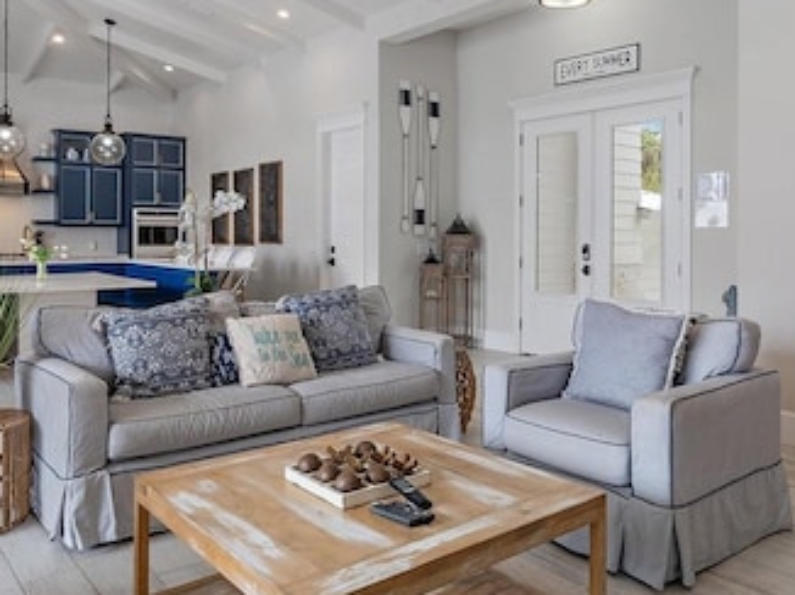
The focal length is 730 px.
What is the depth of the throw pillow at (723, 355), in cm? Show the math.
Endpoints: (684, 351), (759, 351)
Real span ~ 31.1 cm
Span in pixels = 759 - 684 = 75 px
Distance from the camera = focal length * real span / span in pixels = 730 * 31.1 / 75 = 302.7 cm
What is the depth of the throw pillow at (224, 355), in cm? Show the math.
Endpoints: (219, 330), (227, 385)
Real span ~ 27.0 cm
Span in pixels = sqrt((227 - 219)**2 + (385 - 330)**2) = 56 px
Distance from the camera = focal length * real span / span in pixels = 730 * 27.0 / 56 = 352.0 cm
